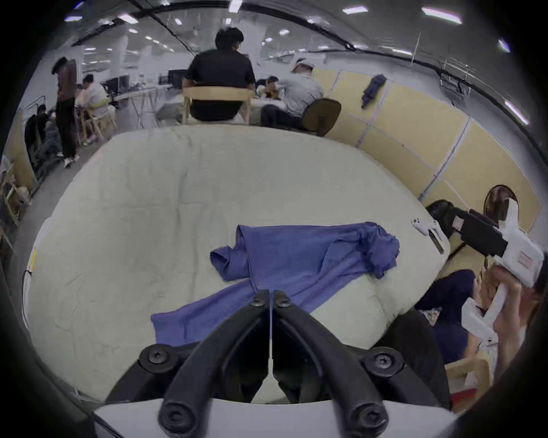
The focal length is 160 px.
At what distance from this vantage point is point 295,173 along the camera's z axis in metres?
0.60

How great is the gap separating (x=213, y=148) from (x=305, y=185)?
408mm

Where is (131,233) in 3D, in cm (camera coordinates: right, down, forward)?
(-32.8, 3.2, 27.7)

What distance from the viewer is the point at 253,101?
169.4 cm

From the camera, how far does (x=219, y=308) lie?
24.2cm

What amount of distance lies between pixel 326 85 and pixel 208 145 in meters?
2.58

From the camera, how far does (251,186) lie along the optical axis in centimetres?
48.4

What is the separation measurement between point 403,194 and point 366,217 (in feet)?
2.02

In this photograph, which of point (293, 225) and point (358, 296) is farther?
point (293, 225)

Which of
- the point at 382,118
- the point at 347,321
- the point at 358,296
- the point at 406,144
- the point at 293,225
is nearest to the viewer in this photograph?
the point at 347,321

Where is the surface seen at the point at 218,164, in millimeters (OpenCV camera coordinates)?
(-195, -192, 525)

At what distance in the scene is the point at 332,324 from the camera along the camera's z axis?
0.26 metres

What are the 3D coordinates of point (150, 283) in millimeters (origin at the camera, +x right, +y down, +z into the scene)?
(-233, 119, 232)

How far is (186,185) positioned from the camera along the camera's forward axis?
422mm

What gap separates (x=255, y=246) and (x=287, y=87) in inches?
65.75

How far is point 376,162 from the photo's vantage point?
1144 mm

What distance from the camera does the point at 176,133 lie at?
0.66 m

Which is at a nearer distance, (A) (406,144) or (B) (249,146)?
(B) (249,146)

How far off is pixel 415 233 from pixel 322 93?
1.50m

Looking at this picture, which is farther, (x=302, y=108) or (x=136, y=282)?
(x=302, y=108)

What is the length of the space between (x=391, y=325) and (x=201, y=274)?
45.2cm

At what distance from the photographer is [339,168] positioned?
2.520 ft

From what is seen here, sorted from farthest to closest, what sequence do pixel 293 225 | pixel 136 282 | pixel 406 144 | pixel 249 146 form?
pixel 406 144 → pixel 249 146 → pixel 293 225 → pixel 136 282
